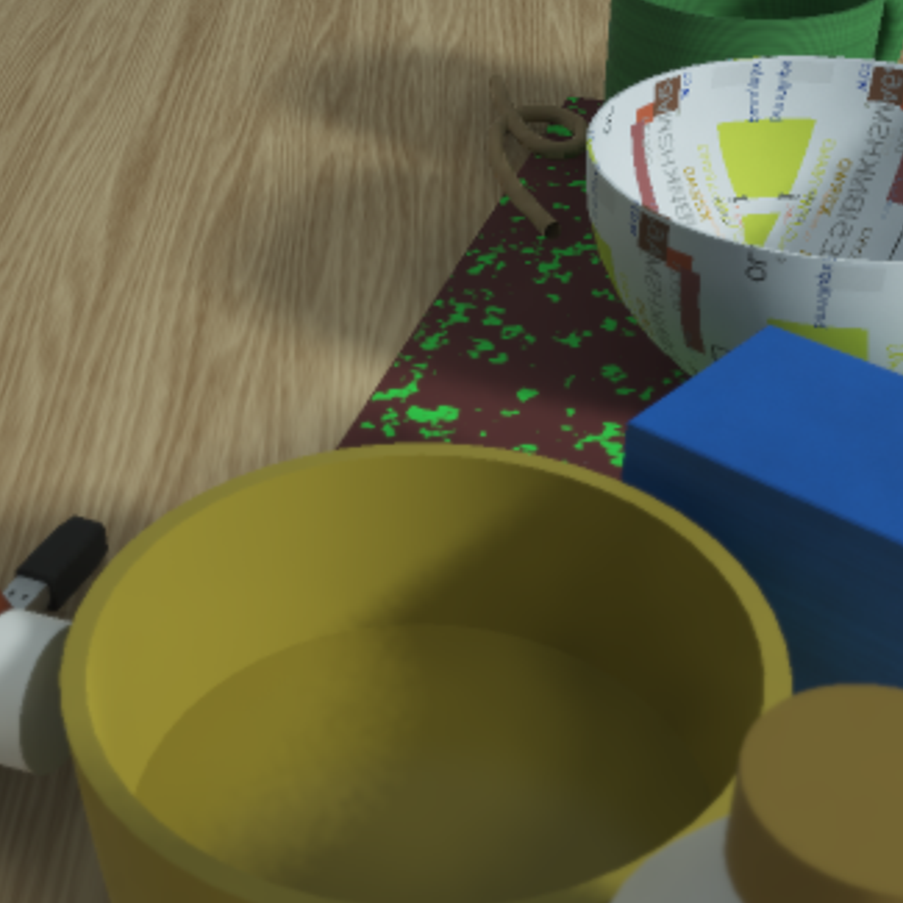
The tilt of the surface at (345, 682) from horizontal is 0°.
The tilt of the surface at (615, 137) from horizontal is 84°.
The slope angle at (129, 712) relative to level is 87°.
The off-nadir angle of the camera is 56°.
